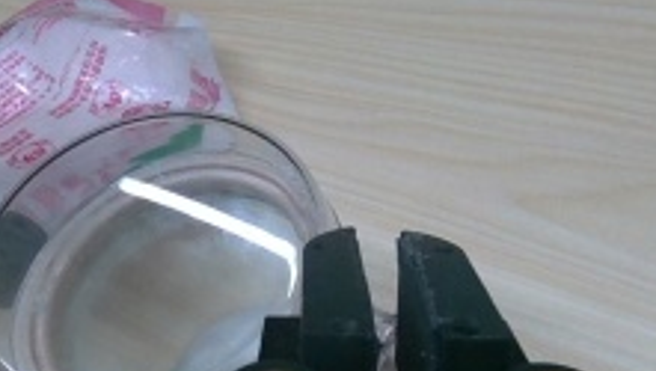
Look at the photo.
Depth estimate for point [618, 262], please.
Around 22.3 cm.
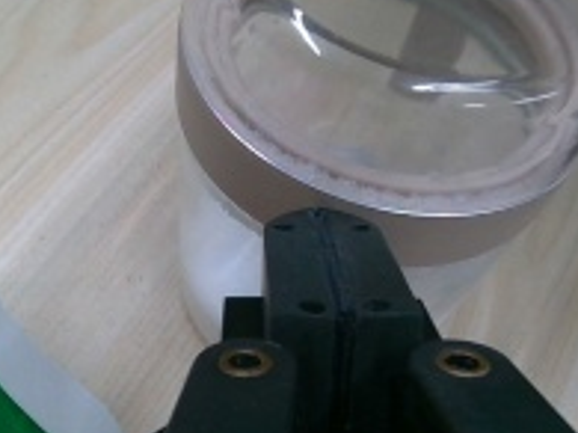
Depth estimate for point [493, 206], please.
Around 12.3 cm.
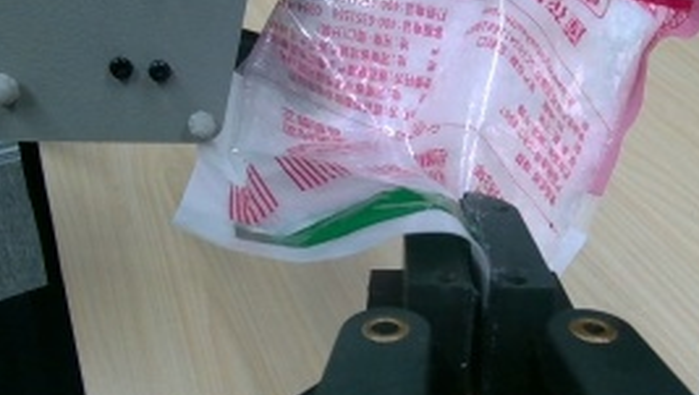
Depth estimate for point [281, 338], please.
Around 29.5 cm.
